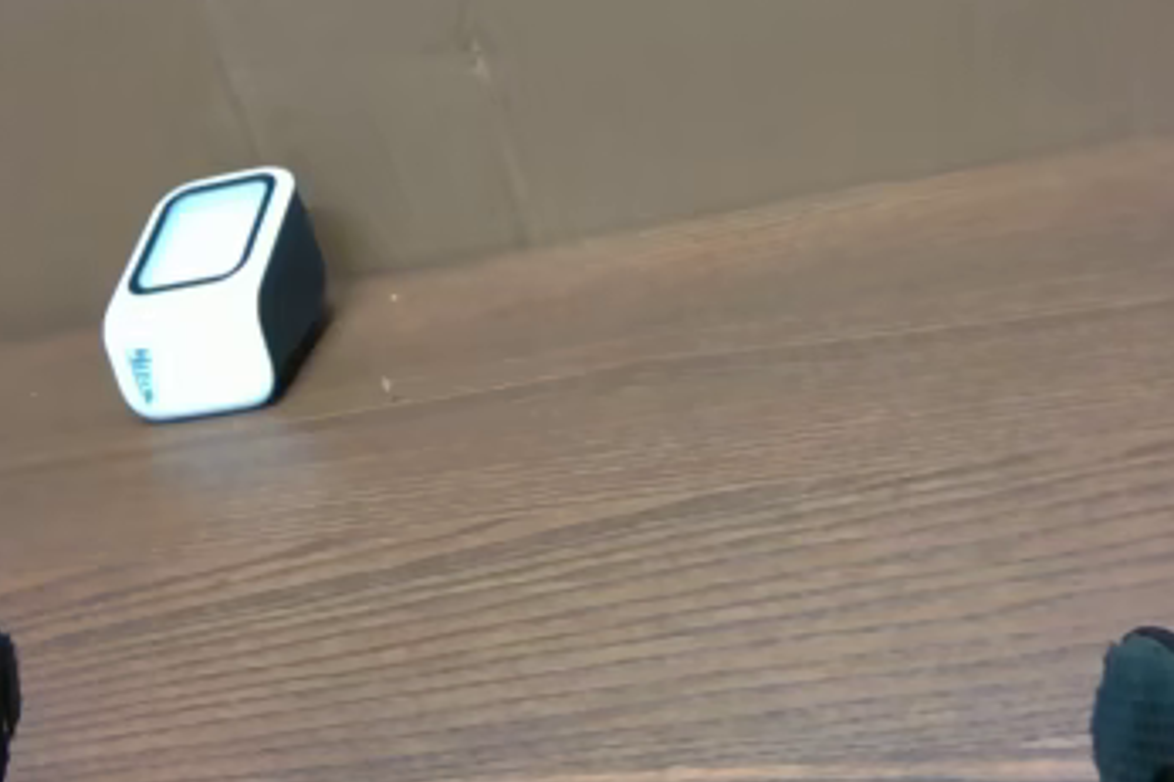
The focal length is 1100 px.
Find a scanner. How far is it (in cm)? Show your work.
Position in the image: (218, 299)
Edges: (106, 318), (325, 274)
Size in pixels = √((325 − 106)² + (318 − 274)²) = 223 px
True size ≈ 11.8 cm
Depth = focal length × true size / size in pixels = 1100 × 11.8 / 223 = 58.2 cm
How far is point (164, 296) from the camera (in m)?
0.563
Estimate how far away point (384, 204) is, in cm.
67.9
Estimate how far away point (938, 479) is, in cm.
38.9
